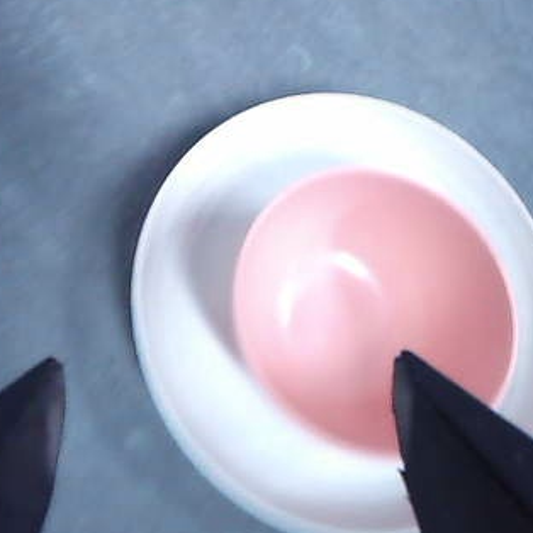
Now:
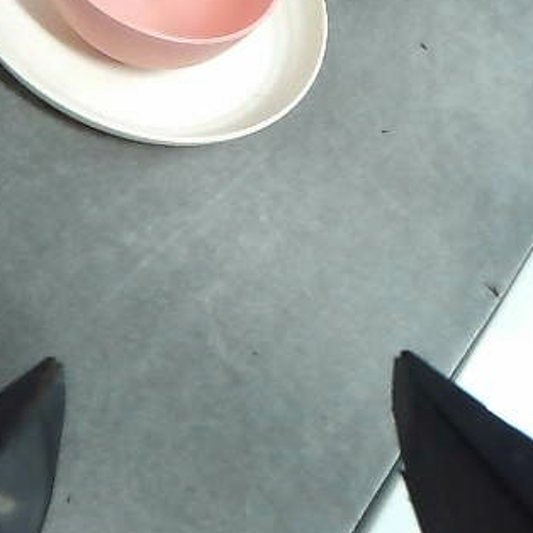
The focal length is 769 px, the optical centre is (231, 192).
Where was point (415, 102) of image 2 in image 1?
out of view
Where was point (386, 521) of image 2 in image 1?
out of view
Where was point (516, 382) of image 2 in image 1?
out of view
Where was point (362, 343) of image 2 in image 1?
out of view
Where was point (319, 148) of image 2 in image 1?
out of view
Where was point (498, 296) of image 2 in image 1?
out of view
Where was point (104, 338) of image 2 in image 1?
out of view
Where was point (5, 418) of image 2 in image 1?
on the gripper
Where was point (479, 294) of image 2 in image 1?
out of view
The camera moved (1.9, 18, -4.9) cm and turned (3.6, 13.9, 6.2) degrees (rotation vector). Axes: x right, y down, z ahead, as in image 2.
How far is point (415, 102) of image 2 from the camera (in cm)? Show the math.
Same point in image 1: out of view, so can't triangulate
Depth by eye ~ 46.5 cm
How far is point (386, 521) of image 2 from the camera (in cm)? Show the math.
Same point in image 1: out of view, so can't triangulate
Depth by eye ~ 34.2 cm
